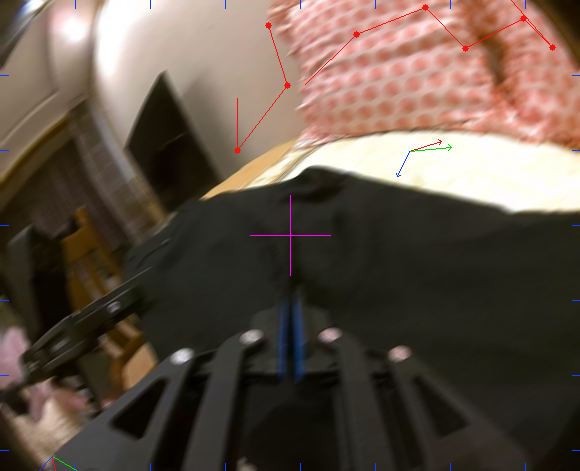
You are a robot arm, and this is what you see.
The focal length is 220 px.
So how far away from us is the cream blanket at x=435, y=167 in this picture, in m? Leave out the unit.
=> 0.212
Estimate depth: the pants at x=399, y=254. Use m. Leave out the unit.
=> 0.129
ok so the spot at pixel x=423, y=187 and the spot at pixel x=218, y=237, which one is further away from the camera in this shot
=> spot at pixel x=218, y=237
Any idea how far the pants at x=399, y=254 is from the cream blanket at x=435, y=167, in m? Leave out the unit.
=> 0.161
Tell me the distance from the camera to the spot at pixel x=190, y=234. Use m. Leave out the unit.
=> 0.286
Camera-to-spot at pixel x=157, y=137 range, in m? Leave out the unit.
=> 0.887
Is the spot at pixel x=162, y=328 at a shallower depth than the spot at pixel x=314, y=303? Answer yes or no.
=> no
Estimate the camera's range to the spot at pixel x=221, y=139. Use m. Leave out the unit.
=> 0.908
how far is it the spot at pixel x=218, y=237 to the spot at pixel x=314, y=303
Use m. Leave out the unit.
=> 0.152
